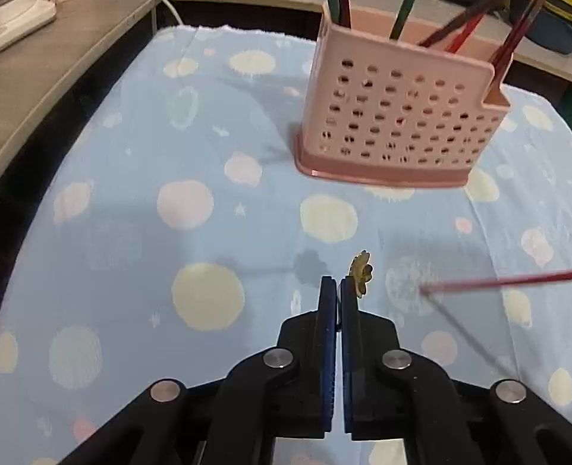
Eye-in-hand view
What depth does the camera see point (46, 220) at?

27.9 cm or so.

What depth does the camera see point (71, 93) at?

37.9 cm or so.

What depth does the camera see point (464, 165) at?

33.3 cm or so.

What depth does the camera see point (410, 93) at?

26.0 cm or so.

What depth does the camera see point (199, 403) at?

7.6 cm or so.

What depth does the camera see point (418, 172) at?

33.1 cm or so.

